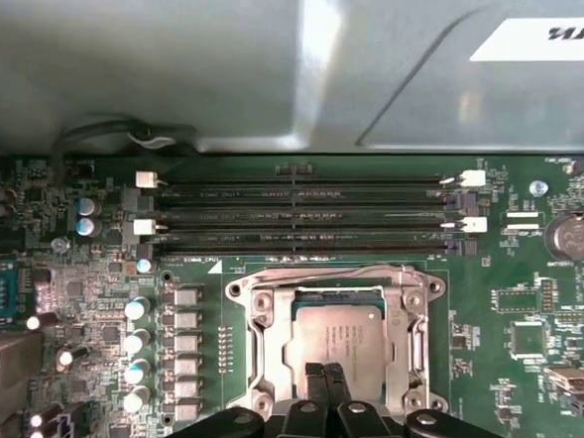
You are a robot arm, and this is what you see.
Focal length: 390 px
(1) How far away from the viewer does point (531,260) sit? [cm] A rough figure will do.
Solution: 19 cm
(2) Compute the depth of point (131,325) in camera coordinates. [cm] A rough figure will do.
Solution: 18 cm
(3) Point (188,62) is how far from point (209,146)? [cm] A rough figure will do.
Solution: 8 cm
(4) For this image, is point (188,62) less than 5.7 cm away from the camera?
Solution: no
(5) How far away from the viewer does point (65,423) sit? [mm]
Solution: 170 mm
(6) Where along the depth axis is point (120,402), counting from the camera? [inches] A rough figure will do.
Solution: 7 in
